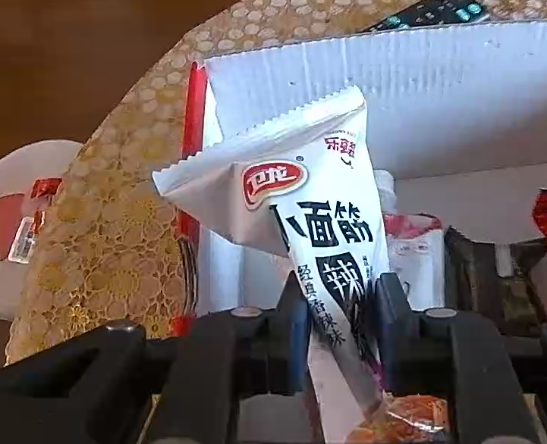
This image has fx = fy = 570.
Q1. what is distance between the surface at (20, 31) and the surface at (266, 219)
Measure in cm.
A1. 136.3 cm

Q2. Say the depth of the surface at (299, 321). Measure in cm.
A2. 11.1 cm

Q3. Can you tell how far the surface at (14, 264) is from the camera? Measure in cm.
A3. 69.9 cm

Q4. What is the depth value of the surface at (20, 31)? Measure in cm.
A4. 126.2 cm

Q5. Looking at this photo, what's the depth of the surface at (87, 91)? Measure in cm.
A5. 111.9 cm

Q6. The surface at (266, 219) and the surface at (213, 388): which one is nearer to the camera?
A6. The surface at (213, 388)

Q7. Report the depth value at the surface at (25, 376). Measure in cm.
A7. 8.2 cm

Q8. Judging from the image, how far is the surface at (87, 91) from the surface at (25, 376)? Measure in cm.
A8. 113.2 cm

